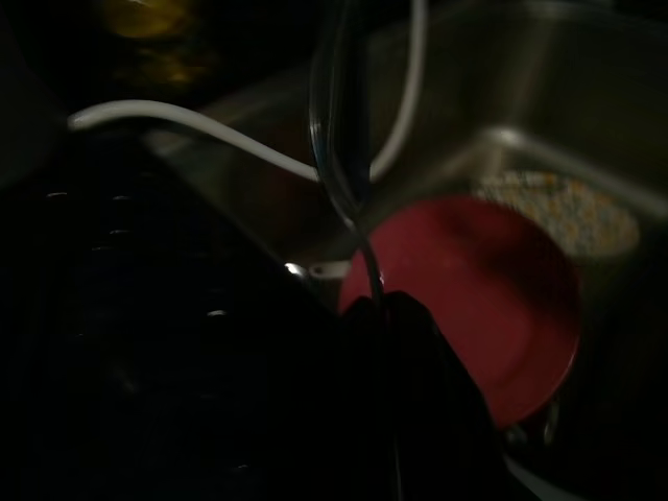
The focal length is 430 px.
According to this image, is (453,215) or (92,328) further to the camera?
(453,215)

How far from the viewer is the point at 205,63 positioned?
0.331 metres

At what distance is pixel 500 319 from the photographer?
0.364 metres

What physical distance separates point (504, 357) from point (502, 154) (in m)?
0.350

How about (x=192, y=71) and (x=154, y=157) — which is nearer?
(x=154, y=157)

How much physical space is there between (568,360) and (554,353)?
0.050 ft

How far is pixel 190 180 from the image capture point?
0.980 feet

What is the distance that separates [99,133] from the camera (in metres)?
0.273

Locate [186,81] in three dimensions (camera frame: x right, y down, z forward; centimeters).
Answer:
(-11.4, -12.8, 32.1)

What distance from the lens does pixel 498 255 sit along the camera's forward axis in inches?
15.02

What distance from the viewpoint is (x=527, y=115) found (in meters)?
0.589

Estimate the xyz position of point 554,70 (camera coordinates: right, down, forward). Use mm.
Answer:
(280, -230, 537)

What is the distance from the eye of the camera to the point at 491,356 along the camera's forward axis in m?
0.347

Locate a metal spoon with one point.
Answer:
(339, 135)

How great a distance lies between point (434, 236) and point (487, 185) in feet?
0.598

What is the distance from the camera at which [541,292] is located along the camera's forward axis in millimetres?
352

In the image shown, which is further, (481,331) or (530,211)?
(530,211)

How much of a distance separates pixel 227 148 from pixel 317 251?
0.527ft
